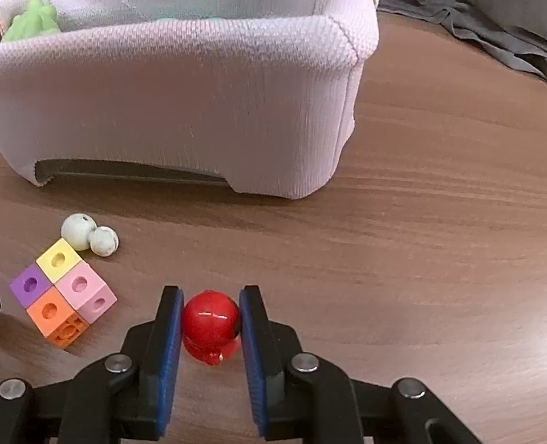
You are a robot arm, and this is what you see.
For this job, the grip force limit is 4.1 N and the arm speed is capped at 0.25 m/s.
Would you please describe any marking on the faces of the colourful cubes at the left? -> The visible faces of the cubes have small round holes or dots near their centres.
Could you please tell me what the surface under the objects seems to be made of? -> Wood or wood-look laminate
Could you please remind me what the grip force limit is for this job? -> The grip force limit for this job is 4.1 N.
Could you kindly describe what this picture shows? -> A dark two-fingered gripper is positioned around a shiny red ball-like object on a brown surface, with joined colourful cubes and a pair of small whitish balls to the left and a pale pinkish bin at the top.
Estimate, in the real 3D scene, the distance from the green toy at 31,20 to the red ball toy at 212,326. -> 197 mm.
